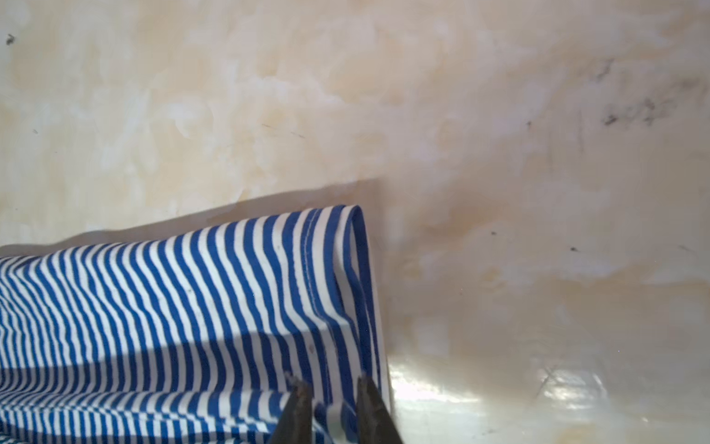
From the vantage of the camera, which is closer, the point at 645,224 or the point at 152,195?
the point at 645,224

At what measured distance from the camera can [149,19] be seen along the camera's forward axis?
152mm

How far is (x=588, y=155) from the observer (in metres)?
0.11

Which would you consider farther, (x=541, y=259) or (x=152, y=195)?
(x=152, y=195)

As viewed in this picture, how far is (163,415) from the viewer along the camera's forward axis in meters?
0.15

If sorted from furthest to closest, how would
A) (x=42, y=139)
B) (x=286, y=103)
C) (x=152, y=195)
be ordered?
(x=42, y=139), (x=152, y=195), (x=286, y=103)

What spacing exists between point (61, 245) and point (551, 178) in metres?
0.26

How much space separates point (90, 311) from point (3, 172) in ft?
0.39

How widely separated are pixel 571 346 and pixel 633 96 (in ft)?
0.26

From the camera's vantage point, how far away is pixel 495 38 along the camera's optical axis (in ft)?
0.37

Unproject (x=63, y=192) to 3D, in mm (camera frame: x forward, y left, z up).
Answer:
(174, 175, 16)

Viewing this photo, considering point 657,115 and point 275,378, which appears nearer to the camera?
point 657,115

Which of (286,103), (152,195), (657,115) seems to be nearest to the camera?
(657,115)

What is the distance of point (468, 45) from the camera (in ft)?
0.38

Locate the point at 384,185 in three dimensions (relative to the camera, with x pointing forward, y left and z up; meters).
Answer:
(0.125, -0.011, 0.014)

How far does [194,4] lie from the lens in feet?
0.47

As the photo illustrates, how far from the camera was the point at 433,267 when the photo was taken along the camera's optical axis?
12.1 cm

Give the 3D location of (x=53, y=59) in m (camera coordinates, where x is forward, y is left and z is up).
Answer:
(0.172, 0.180, 0.091)

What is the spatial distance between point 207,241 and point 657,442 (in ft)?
0.57

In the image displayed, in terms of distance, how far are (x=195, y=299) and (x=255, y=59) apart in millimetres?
107

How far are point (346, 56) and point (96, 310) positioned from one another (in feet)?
0.59

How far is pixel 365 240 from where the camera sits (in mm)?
122

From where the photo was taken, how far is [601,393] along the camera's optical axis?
0.359 feet
